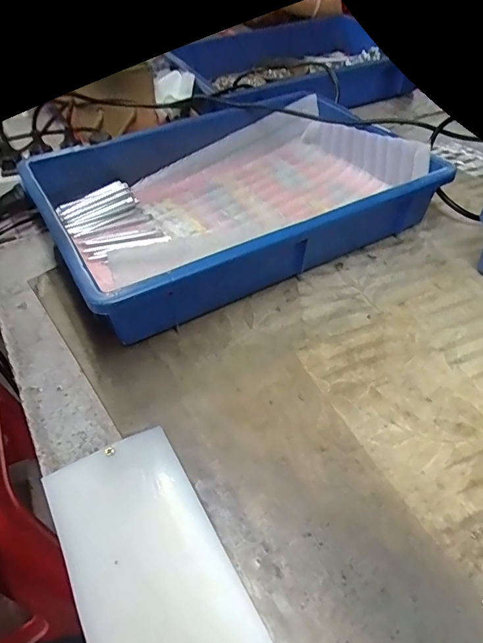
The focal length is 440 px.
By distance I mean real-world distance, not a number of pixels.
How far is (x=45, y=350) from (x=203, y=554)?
234mm

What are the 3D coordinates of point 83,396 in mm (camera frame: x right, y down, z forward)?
(-136, 64, 380)

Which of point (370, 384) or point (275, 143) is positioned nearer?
point (370, 384)

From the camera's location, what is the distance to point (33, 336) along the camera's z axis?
0.418 metres

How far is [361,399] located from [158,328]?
193mm

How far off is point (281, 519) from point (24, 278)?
35.3cm

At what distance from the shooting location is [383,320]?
442mm

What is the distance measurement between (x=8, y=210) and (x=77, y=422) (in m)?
0.298

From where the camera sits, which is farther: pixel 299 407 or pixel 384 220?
pixel 384 220

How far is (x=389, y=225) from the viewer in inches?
19.75

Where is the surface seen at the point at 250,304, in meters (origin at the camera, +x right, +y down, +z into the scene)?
(0.009, -0.017, 0.454)

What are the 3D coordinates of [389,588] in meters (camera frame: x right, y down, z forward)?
(0.095, 0.171, 0.284)

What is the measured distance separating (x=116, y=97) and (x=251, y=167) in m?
0.225

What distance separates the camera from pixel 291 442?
0.355 meters

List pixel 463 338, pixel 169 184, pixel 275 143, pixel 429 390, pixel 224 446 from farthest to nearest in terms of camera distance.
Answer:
pixel 275 143
pixel 169 184
pixel 463 338
pixel 429 390
pixel 224 446

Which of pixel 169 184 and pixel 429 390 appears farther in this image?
pixel 169 184

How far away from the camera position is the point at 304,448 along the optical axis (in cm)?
35.1

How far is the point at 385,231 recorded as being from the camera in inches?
20.05

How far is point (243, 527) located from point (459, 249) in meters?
0.392

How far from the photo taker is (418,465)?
13.49 inches

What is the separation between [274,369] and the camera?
401mm

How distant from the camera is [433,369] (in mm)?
403

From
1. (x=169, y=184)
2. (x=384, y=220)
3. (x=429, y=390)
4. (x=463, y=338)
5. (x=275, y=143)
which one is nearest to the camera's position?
(x=429, y=390)
